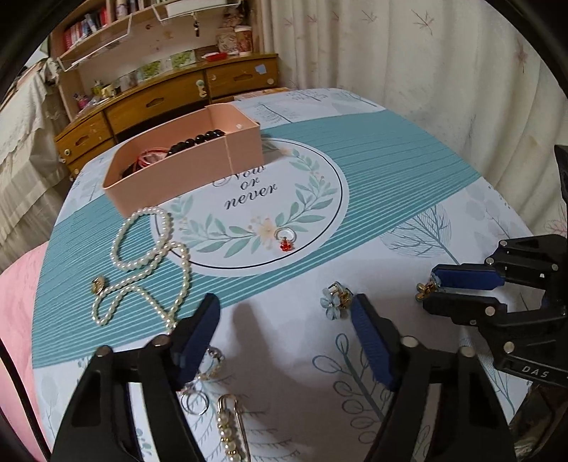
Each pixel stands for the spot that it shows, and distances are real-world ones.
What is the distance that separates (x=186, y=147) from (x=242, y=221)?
16.2 cm

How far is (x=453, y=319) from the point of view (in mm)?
100

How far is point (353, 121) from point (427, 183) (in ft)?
0.56

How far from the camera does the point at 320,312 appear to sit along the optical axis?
132 millimetres

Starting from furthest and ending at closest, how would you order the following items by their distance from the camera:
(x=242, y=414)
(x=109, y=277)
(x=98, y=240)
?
(x=98, y=240)
(x=109, y=277)
(x=242, y=414)

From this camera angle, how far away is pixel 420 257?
151mm

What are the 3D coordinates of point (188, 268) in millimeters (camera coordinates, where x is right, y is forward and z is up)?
(-71, 154, -20)

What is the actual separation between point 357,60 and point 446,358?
69.6cm

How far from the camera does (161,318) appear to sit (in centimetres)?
13.2

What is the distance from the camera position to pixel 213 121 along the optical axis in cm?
27.7

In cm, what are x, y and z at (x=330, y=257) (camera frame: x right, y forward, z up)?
(3.5, 15.7, -1.2)

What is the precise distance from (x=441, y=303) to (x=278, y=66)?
1.12 m

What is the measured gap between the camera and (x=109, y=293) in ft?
0.47

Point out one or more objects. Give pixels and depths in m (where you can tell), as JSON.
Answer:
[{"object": "tablecloth", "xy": [408, 170], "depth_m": 0.223}, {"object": "pearl pin", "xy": [225, 427]}, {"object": "black bead bracelet", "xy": [198, 140]}, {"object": "pearl necklace", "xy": [149, 255]}, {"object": "red charm", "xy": [284, 242], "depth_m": 0.165}, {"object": "pink box", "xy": [184, 156], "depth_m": 0.182}]

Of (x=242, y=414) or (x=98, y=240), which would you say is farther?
(x=98, y=240)

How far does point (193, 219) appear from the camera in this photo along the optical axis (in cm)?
18.7

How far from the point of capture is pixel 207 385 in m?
0.10

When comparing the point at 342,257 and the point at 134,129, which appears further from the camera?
the point at 134,129
